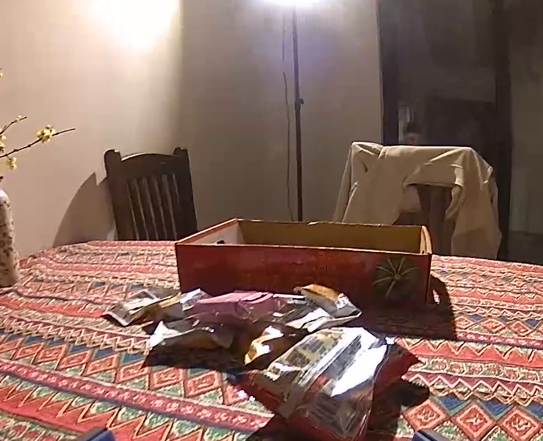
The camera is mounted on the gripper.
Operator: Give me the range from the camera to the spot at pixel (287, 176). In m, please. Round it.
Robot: 2.0
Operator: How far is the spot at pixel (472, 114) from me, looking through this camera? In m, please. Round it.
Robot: 2.0
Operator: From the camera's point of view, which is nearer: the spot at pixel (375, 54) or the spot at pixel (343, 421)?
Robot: spot at pixel (343, 421)
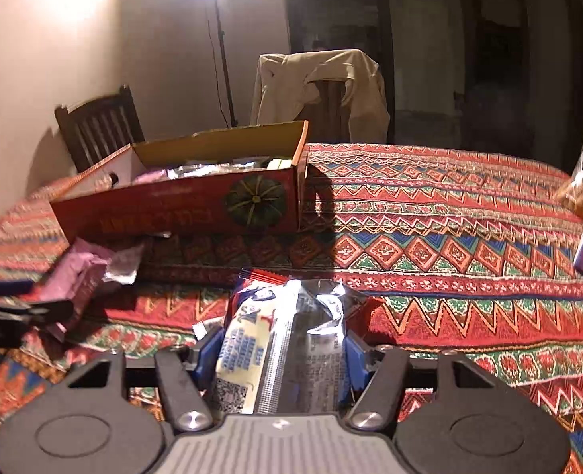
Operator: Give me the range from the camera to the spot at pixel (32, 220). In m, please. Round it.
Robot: 0.4
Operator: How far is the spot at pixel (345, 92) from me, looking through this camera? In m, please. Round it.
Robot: 1.1
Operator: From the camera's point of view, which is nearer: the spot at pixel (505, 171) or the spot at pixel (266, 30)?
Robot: spot at pixel (505, 171)
